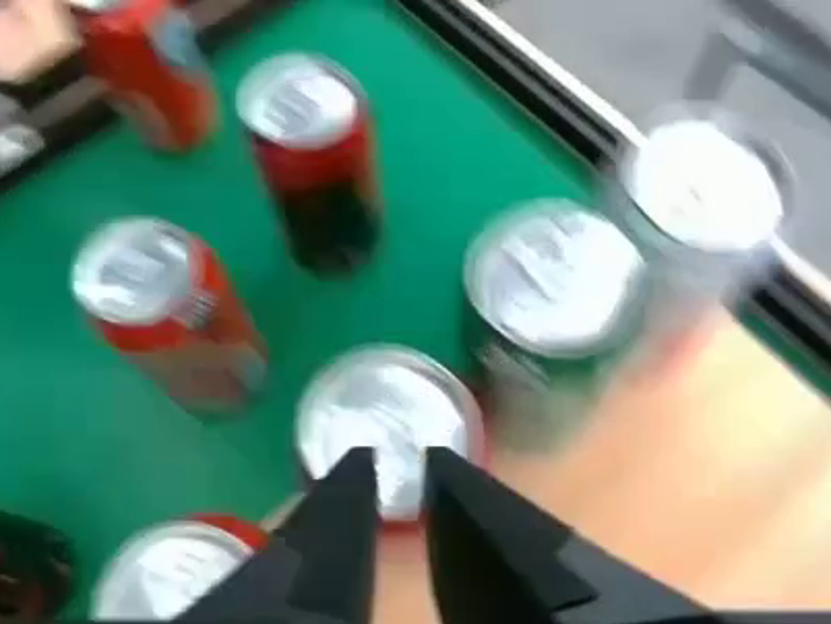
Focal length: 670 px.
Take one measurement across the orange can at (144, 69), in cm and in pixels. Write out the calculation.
Actual size ≈ 6.5 cm
Edges: (106, 83), (200, 50)
Size in pixels = √((200 − 106)² + (83 − 50)²) = 100 px
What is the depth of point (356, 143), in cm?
33.0
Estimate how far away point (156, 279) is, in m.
0.30
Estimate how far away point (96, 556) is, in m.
0.38
